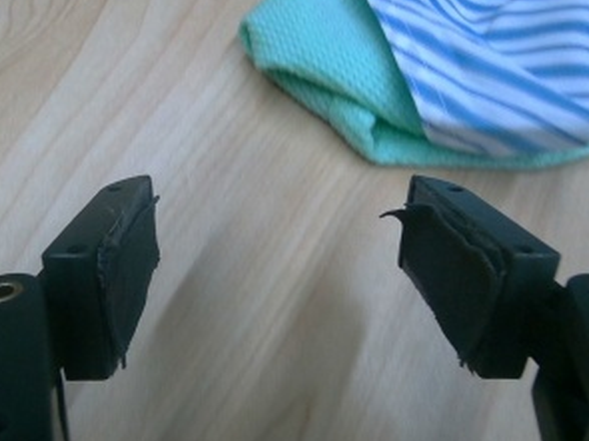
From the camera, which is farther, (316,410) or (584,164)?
(584,164)

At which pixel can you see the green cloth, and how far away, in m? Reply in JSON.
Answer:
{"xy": [316, 64], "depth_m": 0.133}

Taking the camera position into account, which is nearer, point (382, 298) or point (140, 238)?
point (140, 238)

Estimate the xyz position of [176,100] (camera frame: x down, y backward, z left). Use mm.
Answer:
(-40, -141, 40)

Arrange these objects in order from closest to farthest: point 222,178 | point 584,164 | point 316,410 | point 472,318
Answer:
1. point 472,318
2. point 316,410
3. point 222,178
4. point 584,164

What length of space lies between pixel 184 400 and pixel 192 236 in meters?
0.044

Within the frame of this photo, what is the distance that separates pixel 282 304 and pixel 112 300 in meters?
0.056

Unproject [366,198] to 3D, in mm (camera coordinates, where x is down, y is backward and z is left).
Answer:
(-7, -137, -22)

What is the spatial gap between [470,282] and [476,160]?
0.246 feet

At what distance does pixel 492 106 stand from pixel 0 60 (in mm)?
159

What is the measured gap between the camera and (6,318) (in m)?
0.059

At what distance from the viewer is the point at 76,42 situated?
146 millimetres

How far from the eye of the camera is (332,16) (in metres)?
0.138

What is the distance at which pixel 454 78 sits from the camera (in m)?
0.131

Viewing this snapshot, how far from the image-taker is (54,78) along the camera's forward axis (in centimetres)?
13.8

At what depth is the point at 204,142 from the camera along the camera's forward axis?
0.446 feet

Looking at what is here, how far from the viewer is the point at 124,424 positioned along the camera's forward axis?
0.101m

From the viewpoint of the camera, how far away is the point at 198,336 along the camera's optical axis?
11.2cm
